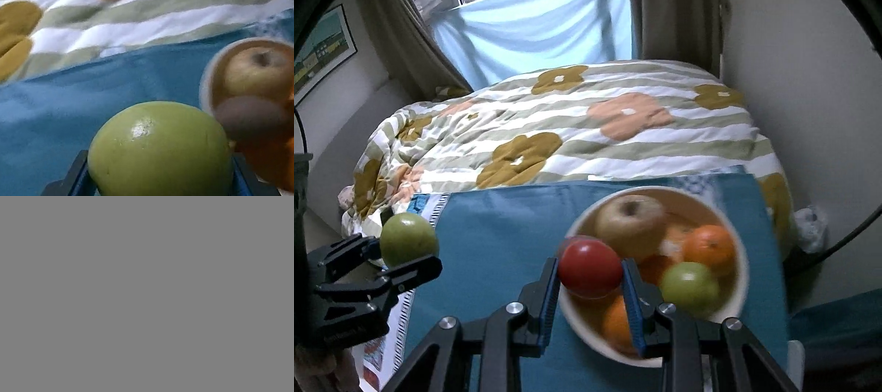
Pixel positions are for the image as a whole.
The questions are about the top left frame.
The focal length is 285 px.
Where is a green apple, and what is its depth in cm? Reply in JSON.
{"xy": [159, 168], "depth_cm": 8.2}
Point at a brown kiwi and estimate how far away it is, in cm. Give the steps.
Pixel: (252, 117)
Endpoints: (249, 95), (255, 140)
Span in pixels = √((255 − 249)² + (140 − 95)²) = 45 px
Actual span ≈ 3.7 cm
Distance from the camera = focal length × actual span ÷ span in pixels = 285 × 3.7 ÷ 45 = 23.4 cm
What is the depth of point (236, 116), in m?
0.224
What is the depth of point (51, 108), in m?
0.271
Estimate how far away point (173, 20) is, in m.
0.654
